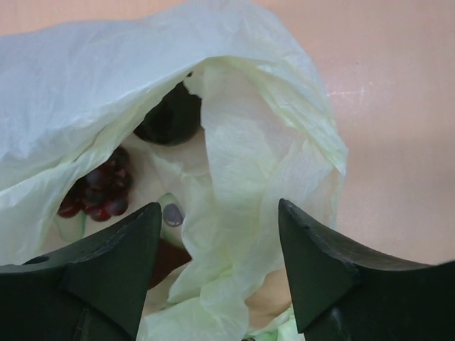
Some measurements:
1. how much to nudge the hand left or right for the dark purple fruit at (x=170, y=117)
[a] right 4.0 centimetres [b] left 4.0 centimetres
b
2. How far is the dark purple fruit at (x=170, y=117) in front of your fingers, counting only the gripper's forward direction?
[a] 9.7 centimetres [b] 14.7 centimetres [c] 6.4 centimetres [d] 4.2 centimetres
a
